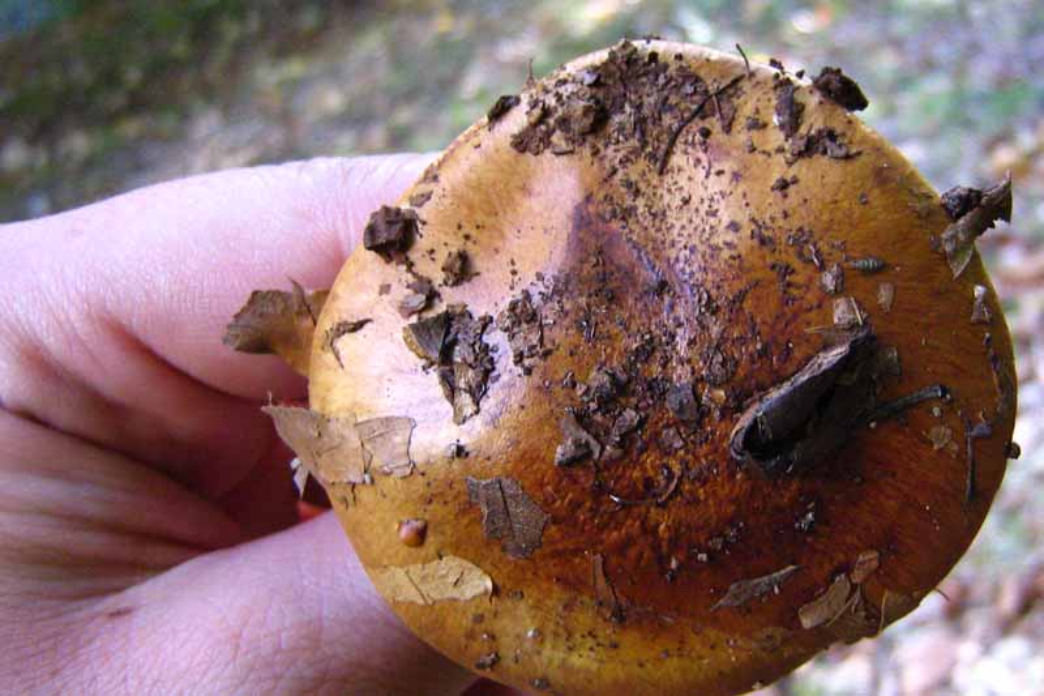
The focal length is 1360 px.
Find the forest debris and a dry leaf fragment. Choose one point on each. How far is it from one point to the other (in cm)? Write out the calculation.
Forest debris: pixel (808, 410), depth ≈ 14.7 cm
Dry leaf fragment: pixel (433, 581), depth ≈ 15.9 cm
Difference in the image plane ≈ 4.6 cm
Depth difference = 15.9 - 14.7 = 1.2 cm
Distance = sqrt(difference in the image plane^2 + depth difference^2) = sqrt(4.6^2 + 1.2^2) = 4.8 cm
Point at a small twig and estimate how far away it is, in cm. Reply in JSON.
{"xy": [690, 120], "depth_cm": 15.5}
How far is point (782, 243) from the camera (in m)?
0.150
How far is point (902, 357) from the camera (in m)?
0.151
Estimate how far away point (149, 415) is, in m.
0.219
